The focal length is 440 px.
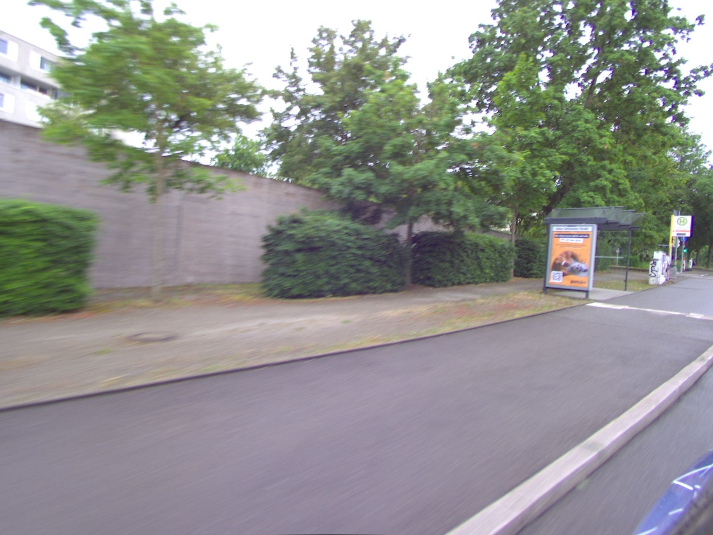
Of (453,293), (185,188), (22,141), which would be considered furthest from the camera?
(453,293)

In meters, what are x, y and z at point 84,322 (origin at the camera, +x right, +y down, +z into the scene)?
(-4.27, 0.84, 6.75)

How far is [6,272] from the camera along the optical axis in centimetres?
659

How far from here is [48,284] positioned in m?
7.03

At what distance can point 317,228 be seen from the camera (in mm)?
10644

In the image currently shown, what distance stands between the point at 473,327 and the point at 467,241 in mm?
7649

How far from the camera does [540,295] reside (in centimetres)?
1385

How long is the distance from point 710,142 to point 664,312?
72369 millimetres

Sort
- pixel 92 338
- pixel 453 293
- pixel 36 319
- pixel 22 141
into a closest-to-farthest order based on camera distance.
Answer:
1. pixel 92 338
2. pixel 36 319
3. pixel 22 141
4. pixel 453 293

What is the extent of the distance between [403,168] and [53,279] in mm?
7972

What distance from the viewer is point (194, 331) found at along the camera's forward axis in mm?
6475

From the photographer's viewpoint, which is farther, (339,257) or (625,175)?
(625,175)

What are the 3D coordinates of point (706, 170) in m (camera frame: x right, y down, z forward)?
(47.21, -12.68, 62.19)

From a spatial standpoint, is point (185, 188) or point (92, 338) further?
point (185, 188)

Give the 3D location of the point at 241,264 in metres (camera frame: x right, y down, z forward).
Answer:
(-3.54, -0.10, 13.51)

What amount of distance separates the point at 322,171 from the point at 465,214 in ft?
15.3

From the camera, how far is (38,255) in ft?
22.5

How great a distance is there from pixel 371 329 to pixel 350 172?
18.2 ft

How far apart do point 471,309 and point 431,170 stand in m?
3.34

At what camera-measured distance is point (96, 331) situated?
621 cm

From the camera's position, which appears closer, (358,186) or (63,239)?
(63,239)

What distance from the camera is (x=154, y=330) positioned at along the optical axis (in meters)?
6.60

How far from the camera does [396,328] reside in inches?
284
